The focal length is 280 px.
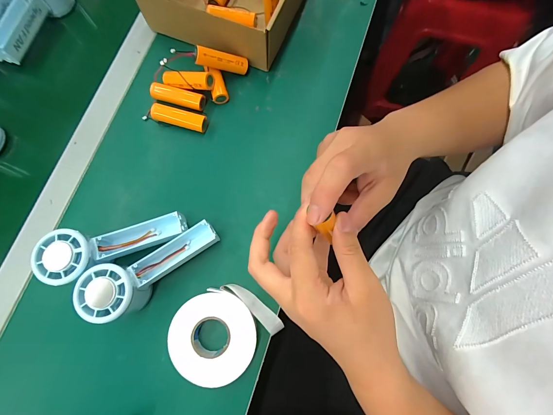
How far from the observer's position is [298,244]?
221mm

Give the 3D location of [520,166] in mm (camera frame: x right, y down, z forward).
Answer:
(236, -40, 269)

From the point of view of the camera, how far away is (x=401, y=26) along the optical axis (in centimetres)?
73.2

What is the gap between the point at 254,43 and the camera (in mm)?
358

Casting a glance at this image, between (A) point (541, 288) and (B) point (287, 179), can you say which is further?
(B) point (287, 179)

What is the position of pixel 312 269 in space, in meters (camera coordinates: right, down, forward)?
(0.028, 0.048, 0.217)

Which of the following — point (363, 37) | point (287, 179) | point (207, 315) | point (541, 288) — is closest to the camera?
point (541, 288)

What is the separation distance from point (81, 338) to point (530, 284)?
0.471 m

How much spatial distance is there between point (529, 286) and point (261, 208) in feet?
0.888

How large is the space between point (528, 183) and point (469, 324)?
0.474 feet

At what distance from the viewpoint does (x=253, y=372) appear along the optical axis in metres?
0.312

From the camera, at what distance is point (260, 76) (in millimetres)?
404

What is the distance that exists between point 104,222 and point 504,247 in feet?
1.464

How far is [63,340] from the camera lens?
1.114 feet

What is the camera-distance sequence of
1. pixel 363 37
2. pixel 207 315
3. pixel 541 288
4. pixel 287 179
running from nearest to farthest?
pixel 541 288
pixel 207 315
pixel 287 179
pixel 363 37

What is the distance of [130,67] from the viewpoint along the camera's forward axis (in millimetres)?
409

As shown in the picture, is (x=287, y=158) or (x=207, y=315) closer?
(x=207, y=315)

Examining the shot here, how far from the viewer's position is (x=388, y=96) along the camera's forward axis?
1335 millimetres

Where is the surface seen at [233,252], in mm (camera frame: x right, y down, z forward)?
(-53, 56, 346)

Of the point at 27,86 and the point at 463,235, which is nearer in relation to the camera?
the point at 463,235

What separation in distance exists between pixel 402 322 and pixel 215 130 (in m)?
0.363

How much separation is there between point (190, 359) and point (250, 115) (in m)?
0.307

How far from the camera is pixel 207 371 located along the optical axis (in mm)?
298
